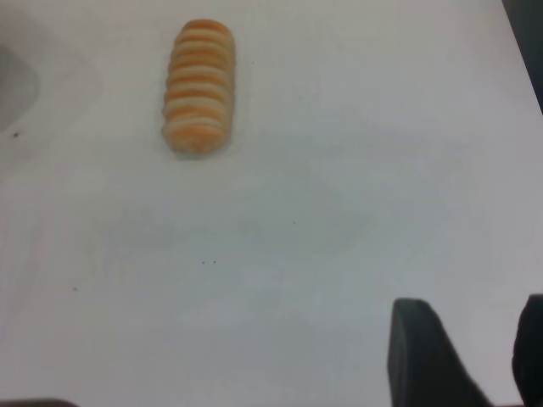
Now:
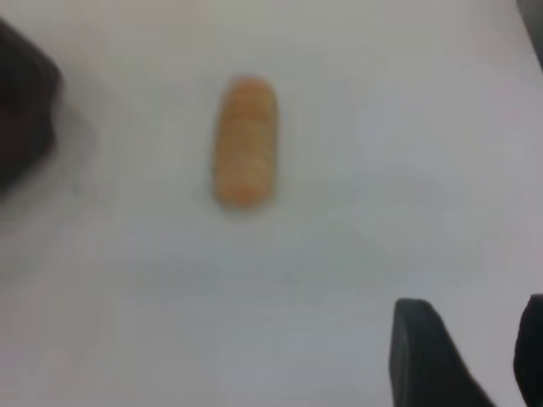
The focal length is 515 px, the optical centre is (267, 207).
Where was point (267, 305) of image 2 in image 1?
[223, 255]
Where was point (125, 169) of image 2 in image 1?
[70, 113]
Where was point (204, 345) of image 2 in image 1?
[156, 296]
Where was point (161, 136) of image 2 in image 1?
[109, 78]
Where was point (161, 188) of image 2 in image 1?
[110, 134]
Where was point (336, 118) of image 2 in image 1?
[296, 62]
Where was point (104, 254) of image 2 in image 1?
[49, 203]
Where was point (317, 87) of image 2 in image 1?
[277, 30]
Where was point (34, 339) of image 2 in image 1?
out of view
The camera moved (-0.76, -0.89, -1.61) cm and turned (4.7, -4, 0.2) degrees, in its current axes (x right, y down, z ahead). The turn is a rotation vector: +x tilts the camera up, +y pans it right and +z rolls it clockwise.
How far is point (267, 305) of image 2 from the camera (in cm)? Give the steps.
In image 1: (223, 255)
Lens distortion: small
Without the rotation = (223, 255) rotated by (-4.7, 4, -0.2) degrees = (259, 298)
Disparity in x = 259 − 267 = -8 px, too small to triangulate
Estimated depth ≈ 46.5 cm
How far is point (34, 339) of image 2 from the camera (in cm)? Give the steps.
In image 1: out of view, so can't triangulate
Estimated depth ≈ 45.8 cm
